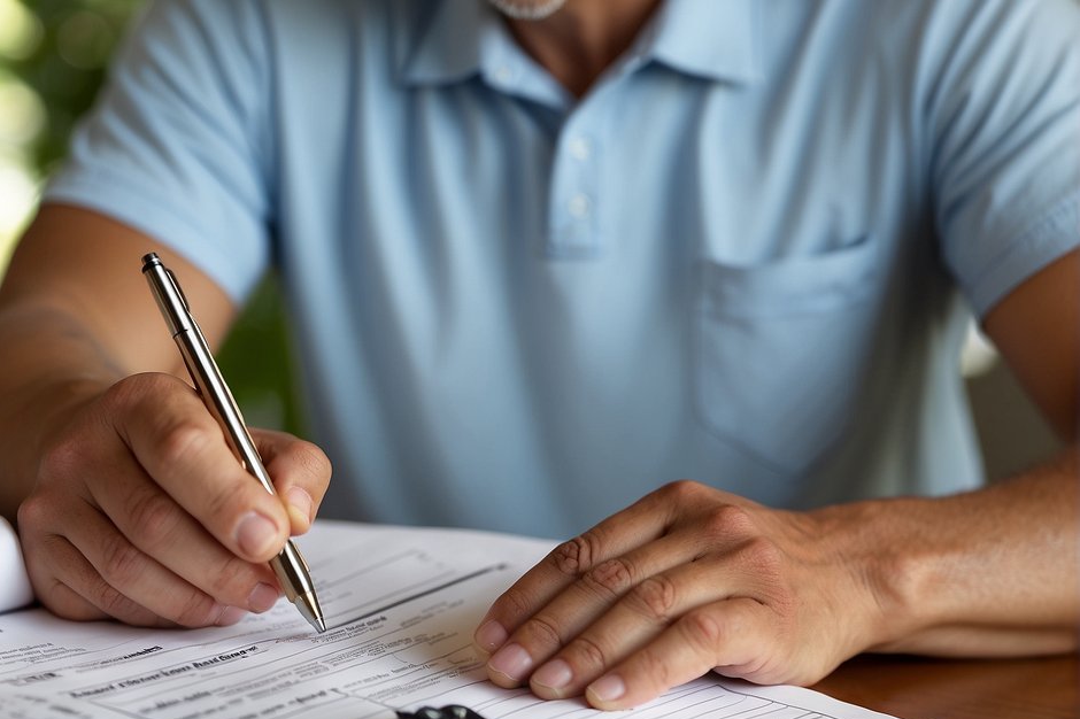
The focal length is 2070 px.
Operator: What size is the silver pen at (x=228, y=419) along its longest edge in cm?
Robot: 14 centimetres
Operator: How far from the camera would you say the silver pen at (x=228, y=419) is in cm?
Robot: 68 centimetres
Operator: teleop here, will the shirt pocket at (x=784, y=352) fit between the pads at 5 centimetres open? Yes or no?
Robot: no
Operator: Depth to the shirt pocket at (x=784, y=352), please. Measure in cm.
Robot: 105 centimetres
